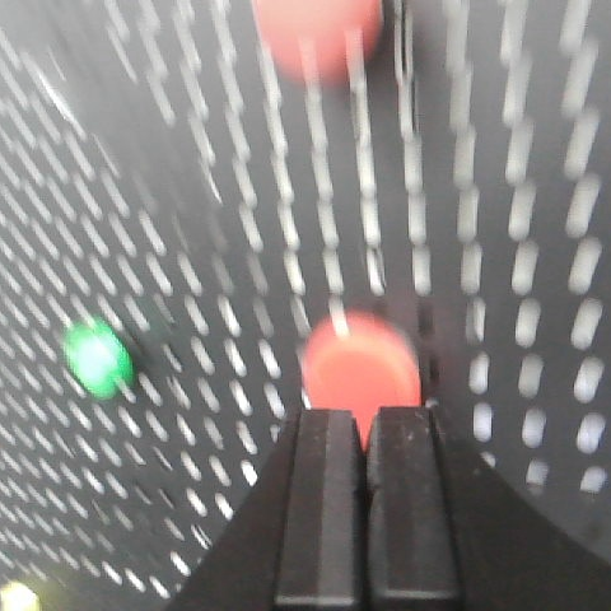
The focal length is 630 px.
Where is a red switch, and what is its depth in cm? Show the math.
Position in the image: (306, 32)
Edge pixels: (265, 40), (377, 40)
Size in pixels = 377 - 265 = 112 px
Physical size ~ 3.1 cm
Depth = focal length * physical size / size in pixels = 630 * 3.1 / 112 = 17.4 cm
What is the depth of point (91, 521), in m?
0.30
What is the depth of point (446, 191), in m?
0.18
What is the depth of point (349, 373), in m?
0.19
